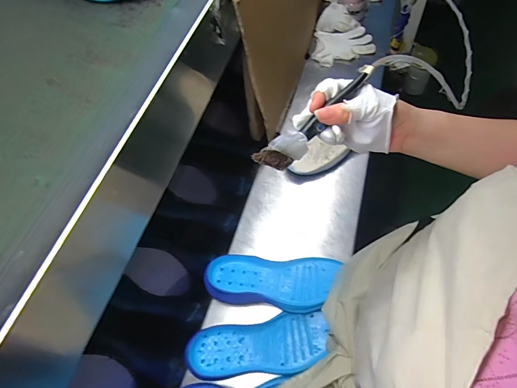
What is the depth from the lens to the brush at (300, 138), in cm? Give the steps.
Edges: (256, 163), (375, 68)
Actual span across the view ≈ 15.9 cm
Apparent span = √((375 − 256)² + (163 − 68)²) = 152 px
Focal length ≈ 340 px
Depth = focal length × actual span / apparent span = 340 × 15.9 / 152 = 35.6 cm
